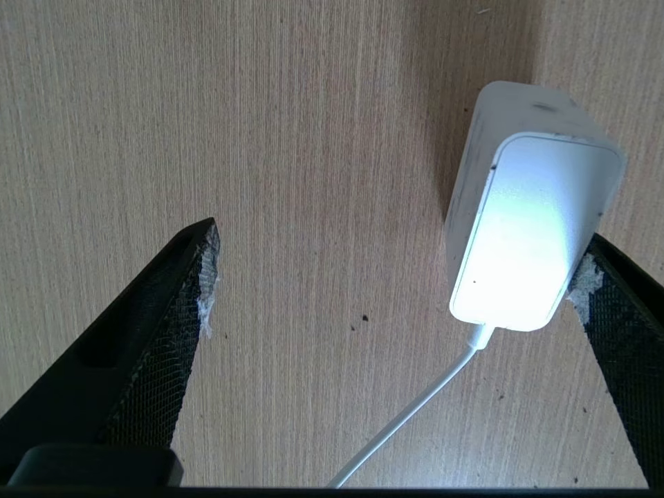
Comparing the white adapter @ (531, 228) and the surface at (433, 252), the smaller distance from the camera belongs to the white adapter @ (531, 228).
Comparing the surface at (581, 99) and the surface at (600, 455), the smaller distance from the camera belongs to the surface at (581, 99).
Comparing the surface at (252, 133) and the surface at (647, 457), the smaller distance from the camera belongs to the surface at (647, 457).
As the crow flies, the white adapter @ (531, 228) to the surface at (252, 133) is 3.9 inches.
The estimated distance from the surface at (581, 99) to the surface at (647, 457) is 4.3 inches.
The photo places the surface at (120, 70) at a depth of 6.1 inches.
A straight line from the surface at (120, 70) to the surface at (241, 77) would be 1.7 inches long.
